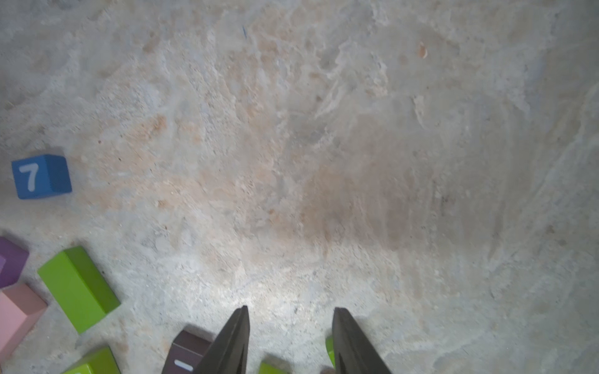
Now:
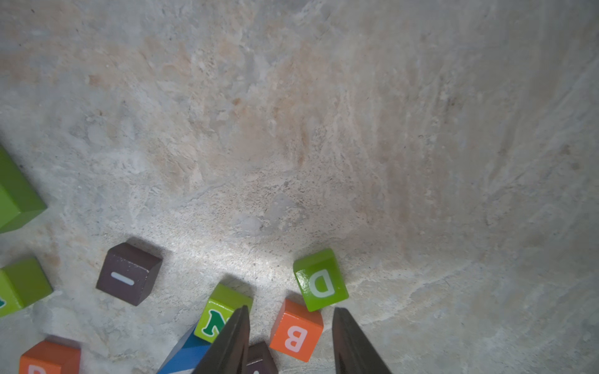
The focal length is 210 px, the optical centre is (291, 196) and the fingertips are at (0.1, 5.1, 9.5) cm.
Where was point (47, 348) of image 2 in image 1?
out of view
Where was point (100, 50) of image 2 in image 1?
[167, 182]
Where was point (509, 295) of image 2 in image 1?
[525, 360]
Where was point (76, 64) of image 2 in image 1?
[149, 193]
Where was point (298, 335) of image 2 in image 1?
out of view
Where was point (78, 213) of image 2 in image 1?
[145, 307]
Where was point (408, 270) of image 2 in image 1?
[428, 341]
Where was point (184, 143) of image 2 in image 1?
[231, 246]
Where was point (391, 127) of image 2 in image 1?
[397, 221]
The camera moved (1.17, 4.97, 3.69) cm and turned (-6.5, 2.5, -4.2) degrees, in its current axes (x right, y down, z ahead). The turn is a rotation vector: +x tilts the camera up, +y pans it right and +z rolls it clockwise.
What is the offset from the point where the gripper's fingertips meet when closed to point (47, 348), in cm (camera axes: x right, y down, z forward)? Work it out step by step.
Same point in image 1: out of view, so can't triangulate
Estimated depth ≈ 16.1 cm
Right of the camera ≈ -18.8 cm
Down from the camera ≈ 10.9 cm
Offset = (right, down, depth) - fingertips = (-18.8, 10.9, 16.1) - (0.1, 5.1, 9.5) = (-18.9, 5.8, 6.6) cm
If I closed now, would that point be between the fingertips? no
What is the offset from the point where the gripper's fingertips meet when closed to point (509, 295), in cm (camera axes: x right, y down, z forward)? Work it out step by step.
Same point in image 1: (525, 360)
Lens distortion: small, but non-square pixels can throw off triangulation
Estimated depth ≈ 15.8 cm
Right of the camera ≈ 16.5 cm
Down from the camera ≈ 7.0 cm
Offset = (right, down, depth) - fingertips = (16.5, 7.0, 15.8) - (0.1, 5.1, 9.5) = (16.4, 1.9, 6.3) cm
If I closed now, would that point be between the fingertips? no
